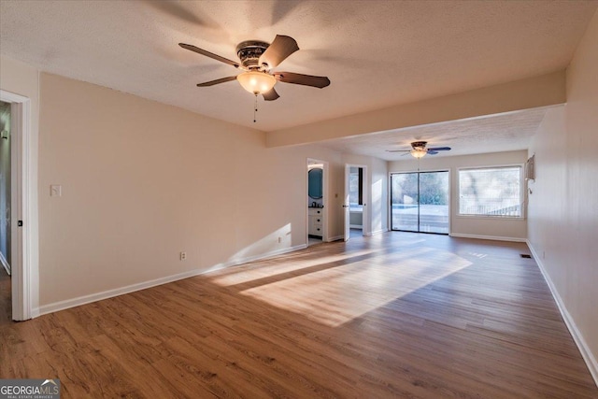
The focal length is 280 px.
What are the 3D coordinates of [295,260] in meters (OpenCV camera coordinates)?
(-0.06, 1.15, 5.25)

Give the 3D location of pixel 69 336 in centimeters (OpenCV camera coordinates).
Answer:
(-201, 121, 243)

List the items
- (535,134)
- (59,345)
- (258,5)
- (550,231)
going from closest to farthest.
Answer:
(258,5) < (59,345) < (550,231) < (535,134)

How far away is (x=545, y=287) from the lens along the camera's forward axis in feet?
12.0

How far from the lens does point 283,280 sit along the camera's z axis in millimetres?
4004

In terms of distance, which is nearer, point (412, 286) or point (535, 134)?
point (412, 286)

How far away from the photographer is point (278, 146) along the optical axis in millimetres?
5305

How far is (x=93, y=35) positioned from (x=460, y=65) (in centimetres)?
322

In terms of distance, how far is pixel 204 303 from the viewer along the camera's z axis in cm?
320

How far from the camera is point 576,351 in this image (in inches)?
86.2

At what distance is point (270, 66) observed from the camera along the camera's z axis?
222 centimetres

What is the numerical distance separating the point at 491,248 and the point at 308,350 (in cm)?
602

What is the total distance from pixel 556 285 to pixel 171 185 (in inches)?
200

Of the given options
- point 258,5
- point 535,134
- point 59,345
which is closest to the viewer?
point 258,5

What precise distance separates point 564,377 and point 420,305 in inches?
50.6

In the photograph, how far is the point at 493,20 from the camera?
1977mm

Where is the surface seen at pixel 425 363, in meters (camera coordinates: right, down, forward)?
(0.94, 1.22, 2.05)

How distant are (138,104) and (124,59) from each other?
1.11 meters

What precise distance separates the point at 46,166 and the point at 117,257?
1.25m

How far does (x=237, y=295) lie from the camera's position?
3438mm

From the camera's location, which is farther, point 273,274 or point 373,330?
point 273,274

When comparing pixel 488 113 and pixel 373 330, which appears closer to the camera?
pixel 373 330

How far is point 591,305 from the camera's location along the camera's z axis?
1.99m
